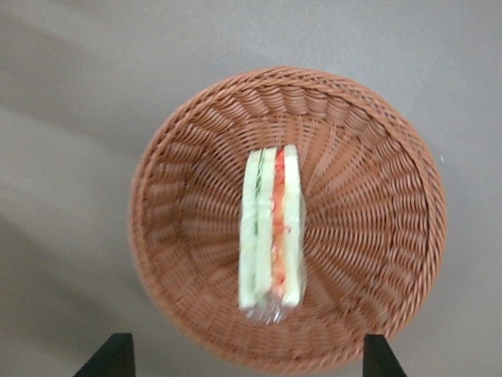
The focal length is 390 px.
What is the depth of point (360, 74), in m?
0.374
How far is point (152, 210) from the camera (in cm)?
37.7
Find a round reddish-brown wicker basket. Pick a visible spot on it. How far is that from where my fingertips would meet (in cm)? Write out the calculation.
Where the fingertips would meet: pixel (251, 340), depth ≈ 16.3 cm
Round reddish-brown wicker basket: pixel (369, 173), depth ≈ 38.4 cm
Forward = object depth − fingertip depth = 38.4 − 16.3 = 22.1 cm
Right of the fingertips ≈ 9.9 cm
Down from the fingertips ≈ -9.2 cm
Total distance = √(forward² + right² + down²) = √(22.1² + 9.9² + (-9.2)²) = 25.9 cm
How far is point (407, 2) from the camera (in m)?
0.357
